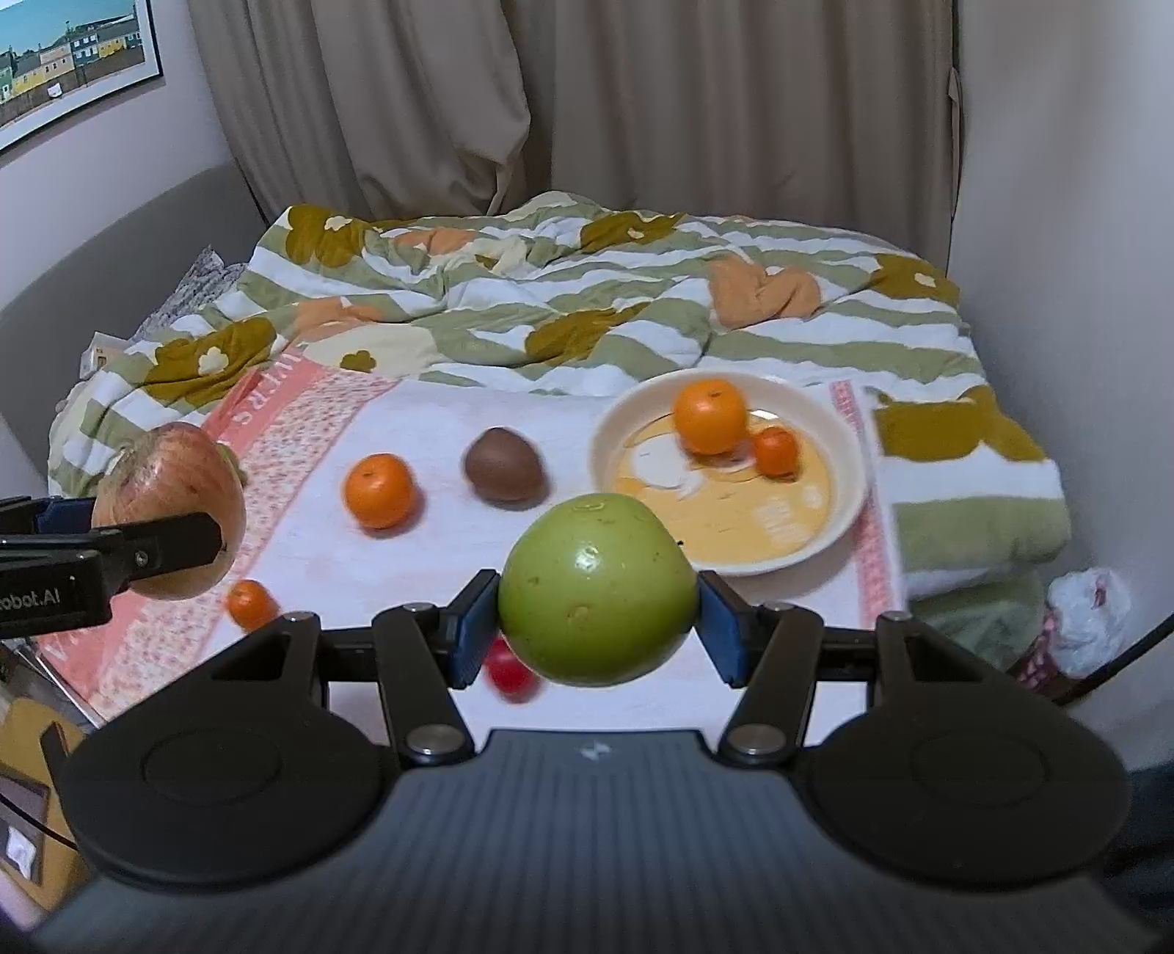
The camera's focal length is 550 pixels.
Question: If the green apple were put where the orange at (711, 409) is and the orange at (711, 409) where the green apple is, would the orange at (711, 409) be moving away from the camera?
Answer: no

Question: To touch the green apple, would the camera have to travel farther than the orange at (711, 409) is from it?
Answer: no

